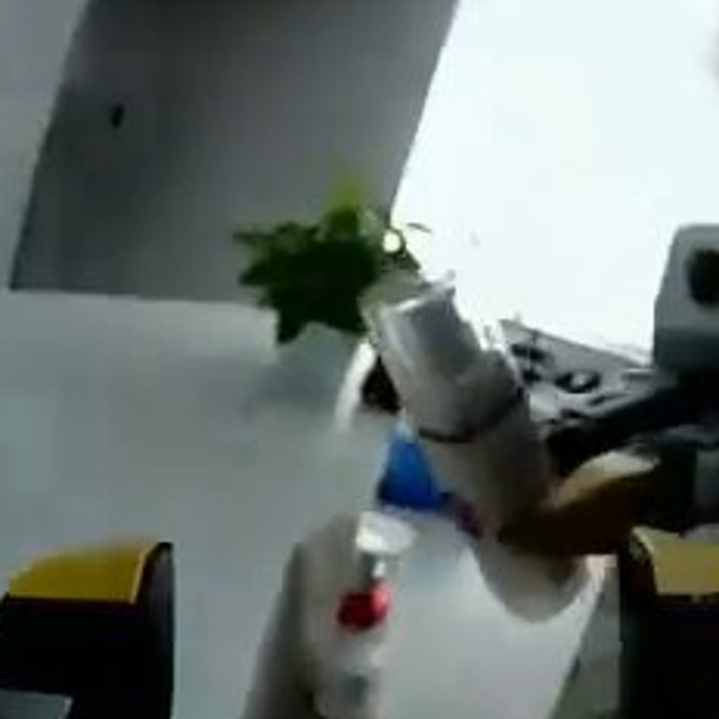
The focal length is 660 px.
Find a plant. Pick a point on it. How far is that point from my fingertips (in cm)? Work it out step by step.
Where the fingertips would meet: at (359, 517), depth ≈ 12.4 cm
Plant: at (311, 274), depth ≈ 111.1 cm
Forward = object depth - fingertip depth = 111.1 - 12.4 = 98.7 cm
Right of the fingertips ≈ -10.0 cm
Down from the fingertips ≈ -3.3 cm
Distance = √(forward² + right² + down²) = √(98.7² + (-10.0)² + (-3.3)²) = 99.3 cm
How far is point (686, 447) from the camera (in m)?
0.189
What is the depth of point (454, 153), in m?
2.589
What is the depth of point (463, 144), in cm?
257.8
